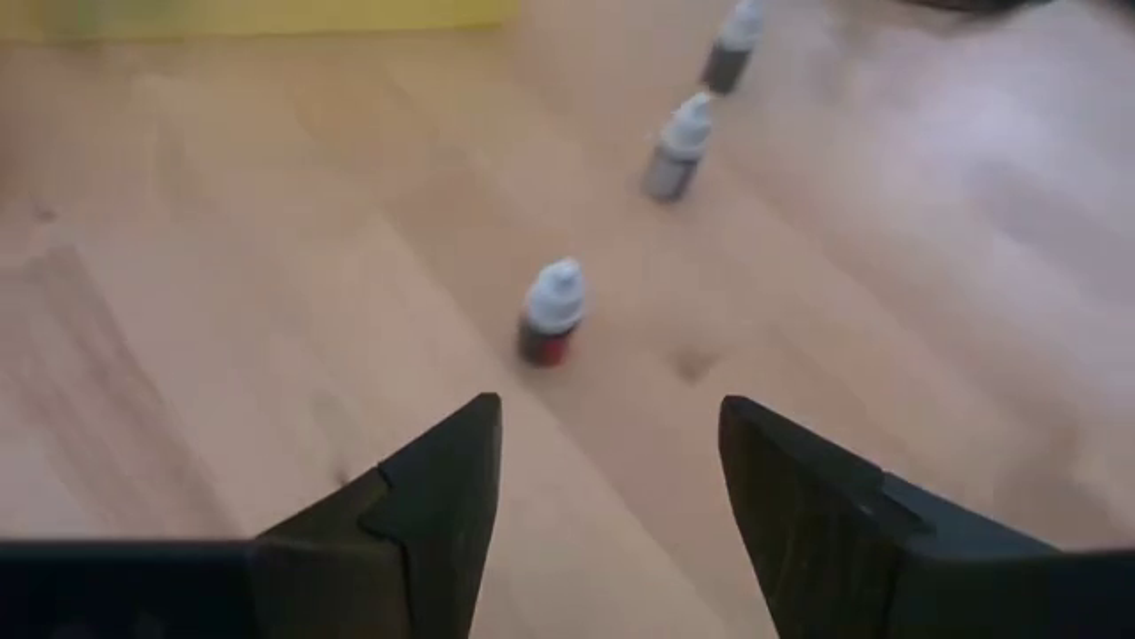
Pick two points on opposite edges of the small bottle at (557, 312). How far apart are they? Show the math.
Real size ≈ 1.8 cm
Edge pixels: (525, 304), (580, 319)
Apparent size = sqrt((580 - 525)^2 + (319 - 304)^2) = 57 px
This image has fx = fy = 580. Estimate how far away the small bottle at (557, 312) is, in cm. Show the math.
Depth = focal length * real size / apparent size = 580 * 1.8 / 57 = 18.3 cm
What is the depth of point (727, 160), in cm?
26.9
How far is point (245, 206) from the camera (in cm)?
21.8
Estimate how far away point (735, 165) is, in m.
0.267
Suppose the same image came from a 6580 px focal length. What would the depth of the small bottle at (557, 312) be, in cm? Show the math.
Depth = focal length * real size / apparent size = 6580 * 1.8 / 57 = 207.8 cm
